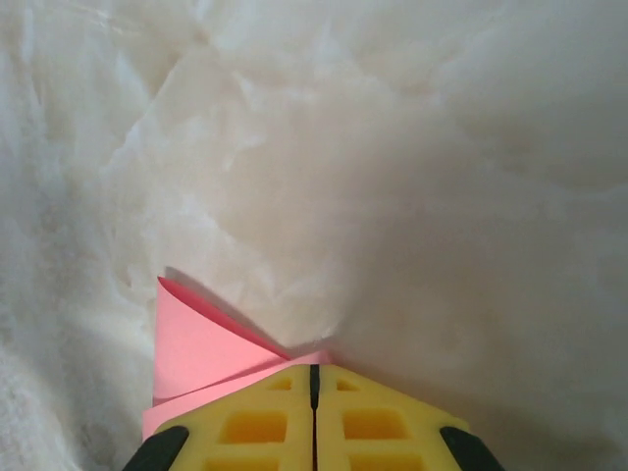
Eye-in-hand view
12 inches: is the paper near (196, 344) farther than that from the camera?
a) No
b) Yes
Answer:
a) No
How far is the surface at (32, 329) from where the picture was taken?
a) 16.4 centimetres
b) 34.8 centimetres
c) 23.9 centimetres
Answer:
c) 23.9 centimetres
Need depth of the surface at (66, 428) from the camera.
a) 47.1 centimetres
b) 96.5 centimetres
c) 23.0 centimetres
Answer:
c) 23.0 centimetres
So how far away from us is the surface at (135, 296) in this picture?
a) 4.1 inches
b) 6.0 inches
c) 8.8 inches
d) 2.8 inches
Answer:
b) 6.0 inches
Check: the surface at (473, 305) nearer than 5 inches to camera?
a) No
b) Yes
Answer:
b) Yes
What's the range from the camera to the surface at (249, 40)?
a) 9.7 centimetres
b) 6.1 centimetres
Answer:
a) 9.7 centimetres
